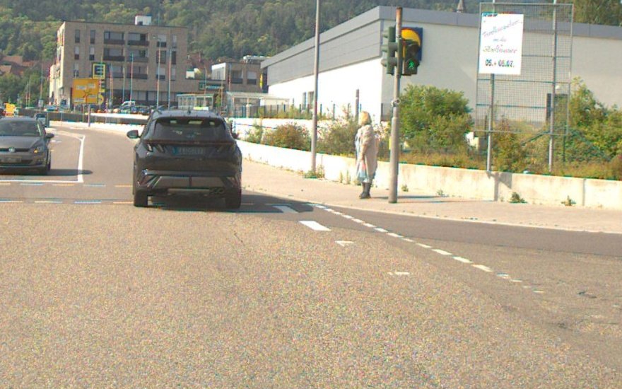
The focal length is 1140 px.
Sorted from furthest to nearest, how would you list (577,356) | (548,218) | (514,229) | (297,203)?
(297,203)
(548,218)
(514,229)
(577,356)

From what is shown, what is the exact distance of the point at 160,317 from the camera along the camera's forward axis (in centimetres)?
892

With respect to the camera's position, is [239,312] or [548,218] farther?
[548,218]

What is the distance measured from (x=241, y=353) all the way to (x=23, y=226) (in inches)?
345

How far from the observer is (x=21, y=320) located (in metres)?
8.57

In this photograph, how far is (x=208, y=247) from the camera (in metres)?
13.7

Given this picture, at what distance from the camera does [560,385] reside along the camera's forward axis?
726 cm

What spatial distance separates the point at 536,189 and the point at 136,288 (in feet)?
41.0

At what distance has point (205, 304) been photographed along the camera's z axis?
378 inches

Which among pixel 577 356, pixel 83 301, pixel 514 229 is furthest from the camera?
pixel 514 229

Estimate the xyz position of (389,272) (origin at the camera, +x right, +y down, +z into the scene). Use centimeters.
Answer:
(79, 76, 1191)

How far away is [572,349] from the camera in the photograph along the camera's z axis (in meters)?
8.35

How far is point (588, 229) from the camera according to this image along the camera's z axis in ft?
55.8

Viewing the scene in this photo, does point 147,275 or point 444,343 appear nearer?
point 444,343

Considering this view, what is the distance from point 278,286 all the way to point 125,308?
197cm

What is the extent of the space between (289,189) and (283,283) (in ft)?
45.6

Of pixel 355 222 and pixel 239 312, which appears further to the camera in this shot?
pixel 355 222

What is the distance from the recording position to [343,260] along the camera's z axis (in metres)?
12.9

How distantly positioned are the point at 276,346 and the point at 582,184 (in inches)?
535

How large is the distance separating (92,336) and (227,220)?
9.53m

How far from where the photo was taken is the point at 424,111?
57.9 m

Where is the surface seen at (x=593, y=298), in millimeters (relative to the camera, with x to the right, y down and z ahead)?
(2539, 888, 10720)

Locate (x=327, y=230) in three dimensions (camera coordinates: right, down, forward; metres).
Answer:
(0.23, 0.48, 16.63)
